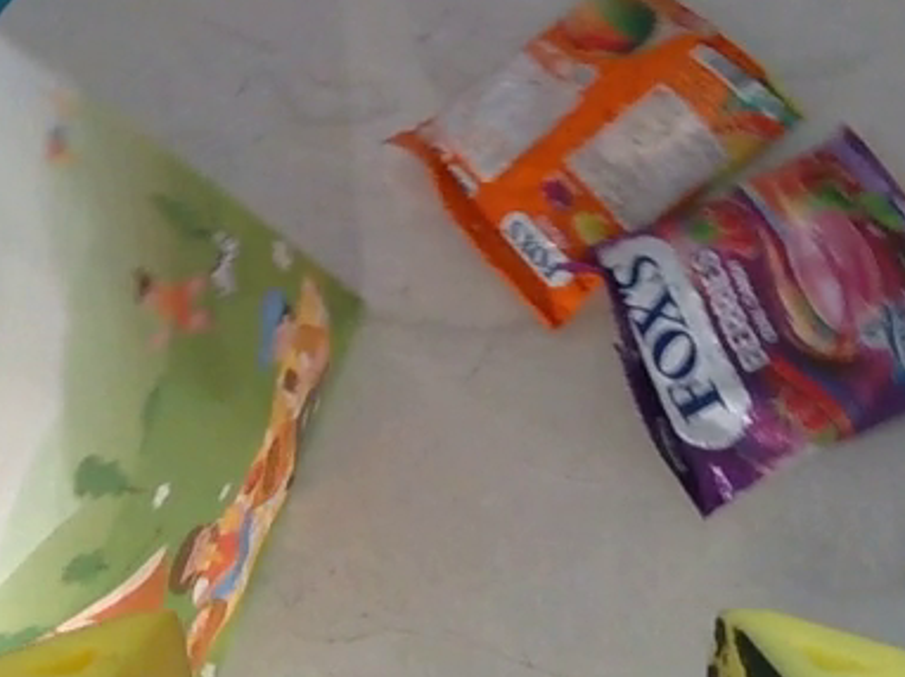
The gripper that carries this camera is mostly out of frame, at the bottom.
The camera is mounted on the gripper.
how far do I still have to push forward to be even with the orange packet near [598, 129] 0.362 m
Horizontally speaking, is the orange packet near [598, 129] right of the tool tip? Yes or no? yes
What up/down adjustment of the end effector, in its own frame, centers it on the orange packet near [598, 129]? down by 0.045 m
